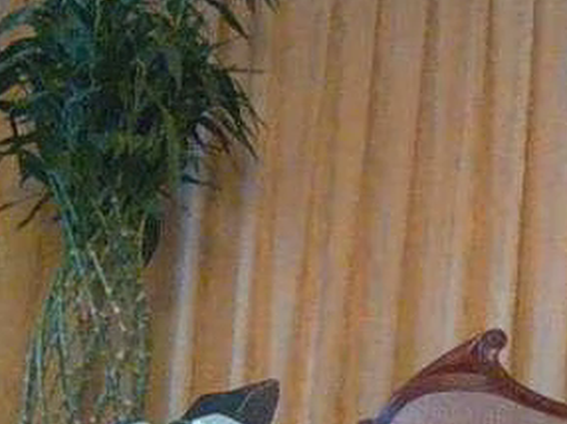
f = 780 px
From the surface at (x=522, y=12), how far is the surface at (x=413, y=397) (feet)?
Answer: Around 4.4 feet
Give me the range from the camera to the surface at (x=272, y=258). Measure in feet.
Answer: Around 8.6 feet
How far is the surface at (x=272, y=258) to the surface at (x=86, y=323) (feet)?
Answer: Around 2.3 feet
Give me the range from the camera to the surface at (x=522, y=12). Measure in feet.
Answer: Around 8.1 feet
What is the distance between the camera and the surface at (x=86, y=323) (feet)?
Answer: Around 6.9 feet
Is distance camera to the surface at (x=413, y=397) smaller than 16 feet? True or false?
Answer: True
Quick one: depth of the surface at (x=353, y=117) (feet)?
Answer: Around 8.5 feet
